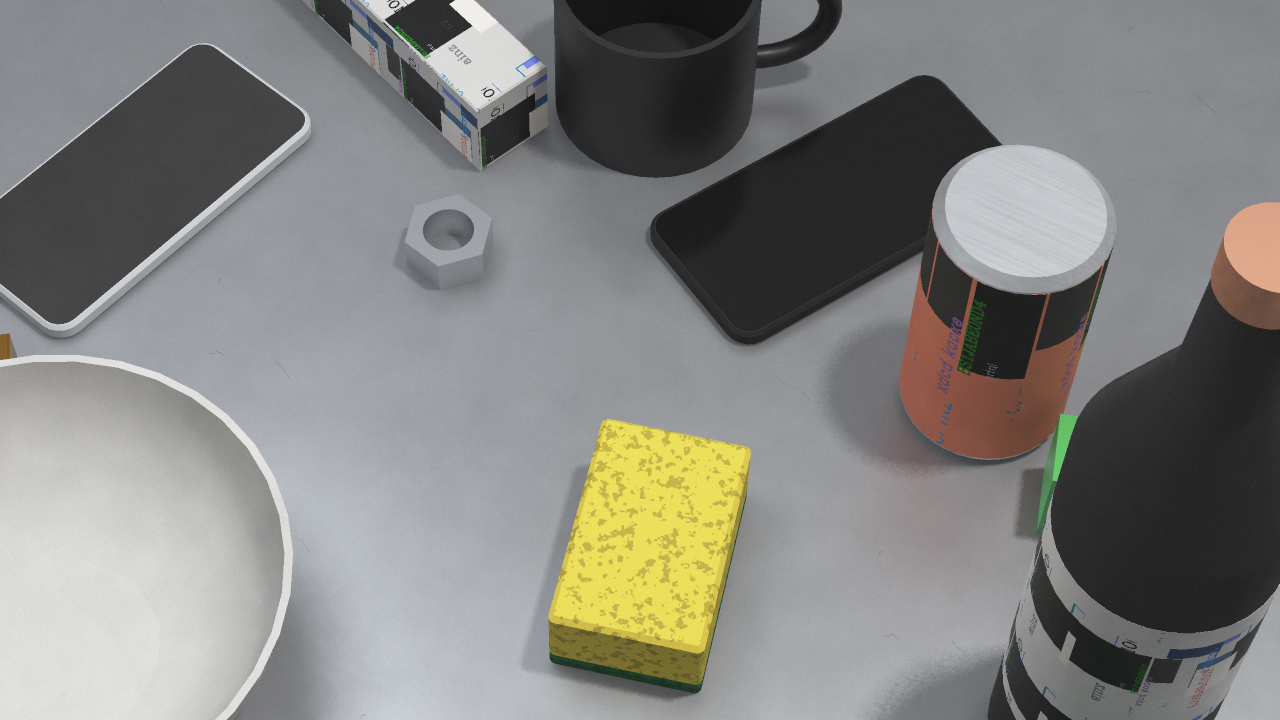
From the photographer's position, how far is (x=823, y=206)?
41.07 inches

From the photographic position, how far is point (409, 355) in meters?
1.009

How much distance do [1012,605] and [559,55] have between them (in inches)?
11.46

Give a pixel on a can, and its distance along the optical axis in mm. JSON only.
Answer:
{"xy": [1004, 299], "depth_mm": 893}

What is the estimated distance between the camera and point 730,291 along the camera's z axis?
3.343ft

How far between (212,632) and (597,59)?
10.74 inches

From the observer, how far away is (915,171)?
1.054 metres

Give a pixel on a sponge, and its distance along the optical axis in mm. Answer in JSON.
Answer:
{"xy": [649, 556], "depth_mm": 921}

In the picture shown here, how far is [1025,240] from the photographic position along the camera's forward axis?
2.935 ft

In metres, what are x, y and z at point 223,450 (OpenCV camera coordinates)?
(-0.153, 0.033, 0.927)

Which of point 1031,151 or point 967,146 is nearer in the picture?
point 1031,151

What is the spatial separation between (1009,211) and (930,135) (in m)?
0.168

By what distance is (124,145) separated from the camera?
1.054 metres

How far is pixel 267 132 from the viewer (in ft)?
3.475

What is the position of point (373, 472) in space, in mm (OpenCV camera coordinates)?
(-103, 44, 979)

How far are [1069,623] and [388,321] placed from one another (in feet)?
1.095

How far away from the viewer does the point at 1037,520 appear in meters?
0.973

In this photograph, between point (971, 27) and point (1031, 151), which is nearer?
point (1031, 151)
